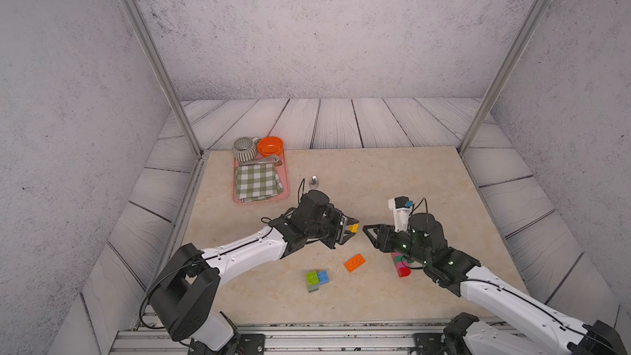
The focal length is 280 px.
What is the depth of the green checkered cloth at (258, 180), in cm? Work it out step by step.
Edges: (235, 185), (280, 176)
Actual span: about 18.1 cm
Apparent span = sqrt((280 - 235)^2 + (185 - 176)^2) = 46 px
Distance from the camera = focal length * actual span / apparent span = 280 * 18.1 / 46 = 110.2 cm
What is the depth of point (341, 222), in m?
0.739
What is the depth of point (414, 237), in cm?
63.1
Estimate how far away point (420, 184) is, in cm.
112.0
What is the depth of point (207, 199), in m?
1.078
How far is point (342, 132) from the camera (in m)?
1.207
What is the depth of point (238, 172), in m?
1.138
